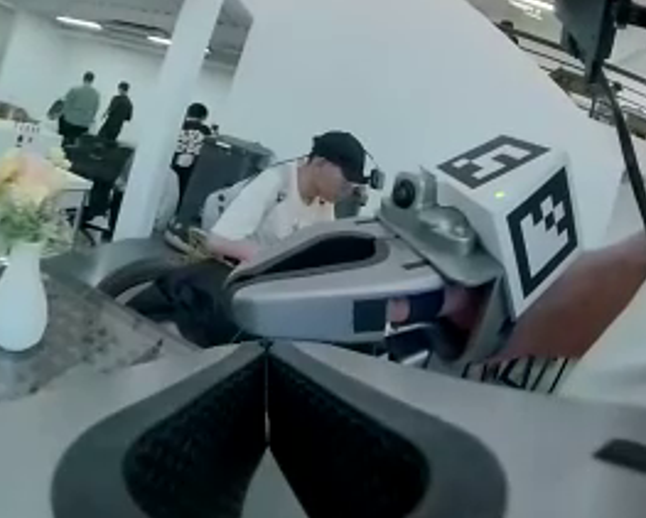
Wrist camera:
<question>Is the spot at <490, 96> more than 200 centimetres from where the picture was taken? Yes or no?</question>
<answer>yes</answer>
<question>camera to the spot at <529, 92> distance pls
Roughly is fine. Spell it out.</question>
<answer>three hundred nineteen centimetres</answer>
<question>Guess how far the vase at <18, 305> is from the lens. Roughly is fine. Spell it out.</question>
<answer>fifty-one centimetres</answer>
